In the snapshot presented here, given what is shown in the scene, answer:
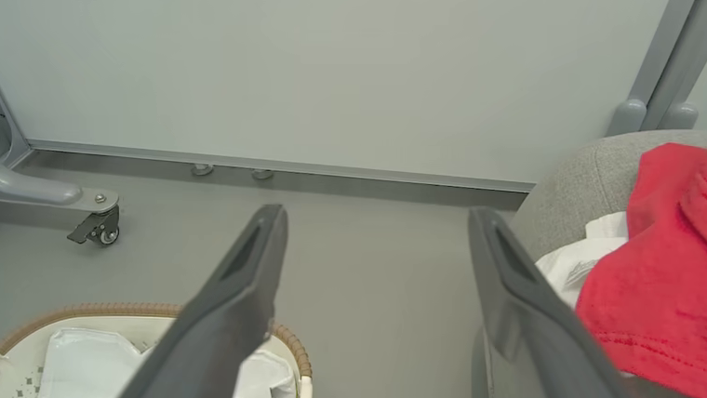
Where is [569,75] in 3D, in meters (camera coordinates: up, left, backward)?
(0.165, -0.291, -0.600)

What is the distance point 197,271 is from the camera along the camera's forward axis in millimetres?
682

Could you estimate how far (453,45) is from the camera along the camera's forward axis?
591mm

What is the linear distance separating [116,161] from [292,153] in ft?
1.234

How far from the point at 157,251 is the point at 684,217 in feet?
2.222

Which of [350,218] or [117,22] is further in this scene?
[350,218]

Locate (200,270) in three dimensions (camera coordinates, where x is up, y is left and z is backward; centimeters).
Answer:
(-10.6, 22.6, -68.5)

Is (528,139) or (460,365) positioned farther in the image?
(528,139)

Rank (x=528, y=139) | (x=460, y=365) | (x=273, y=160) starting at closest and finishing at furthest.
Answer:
1. (x=460, y=365)
2. (x=528, y=139)
3. (x=273, y=160)

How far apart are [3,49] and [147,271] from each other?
0.403m

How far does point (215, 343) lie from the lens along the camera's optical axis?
0.249 ft

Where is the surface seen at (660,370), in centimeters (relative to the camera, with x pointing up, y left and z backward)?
(-7.2, -12.8, -18.9)

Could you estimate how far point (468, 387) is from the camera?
1.815 feet

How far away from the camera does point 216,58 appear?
64.6 cm

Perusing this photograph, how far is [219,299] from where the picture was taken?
0.083m

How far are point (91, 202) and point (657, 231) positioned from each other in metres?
0.713

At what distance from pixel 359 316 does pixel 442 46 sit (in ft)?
1.242

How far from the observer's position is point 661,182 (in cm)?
27.0

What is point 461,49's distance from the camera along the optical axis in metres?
0.595

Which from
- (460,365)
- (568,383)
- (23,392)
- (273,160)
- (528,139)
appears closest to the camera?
(568,383)

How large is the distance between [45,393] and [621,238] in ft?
1.740

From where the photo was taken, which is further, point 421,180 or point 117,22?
point 421,180

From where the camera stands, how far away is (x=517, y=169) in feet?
2.337
